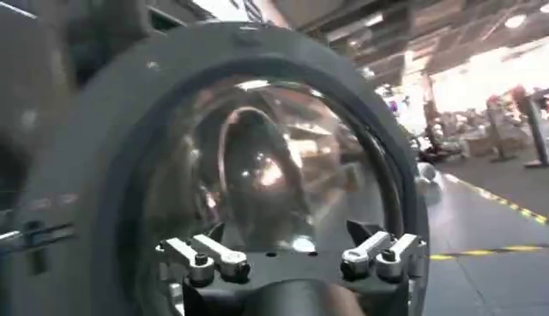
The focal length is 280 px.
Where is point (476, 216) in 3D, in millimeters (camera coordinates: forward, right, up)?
(1990, 1426, -390)

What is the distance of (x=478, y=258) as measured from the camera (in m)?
1.353

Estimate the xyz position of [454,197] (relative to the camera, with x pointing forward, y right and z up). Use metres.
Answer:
(2.772, 1.763, -0.348)

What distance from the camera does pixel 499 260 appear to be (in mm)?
1288

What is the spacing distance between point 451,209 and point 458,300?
1.506m

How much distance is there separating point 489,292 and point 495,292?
18 mm

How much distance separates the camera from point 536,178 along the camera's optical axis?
2.675m

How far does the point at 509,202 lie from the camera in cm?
213.3

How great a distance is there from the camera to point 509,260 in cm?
126.4

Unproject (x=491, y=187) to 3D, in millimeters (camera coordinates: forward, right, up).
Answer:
(2762, 2123, -255)

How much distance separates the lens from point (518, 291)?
1023mm

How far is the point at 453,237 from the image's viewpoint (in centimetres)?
171.8

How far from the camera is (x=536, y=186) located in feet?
7.781

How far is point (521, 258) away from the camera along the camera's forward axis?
1246 mm
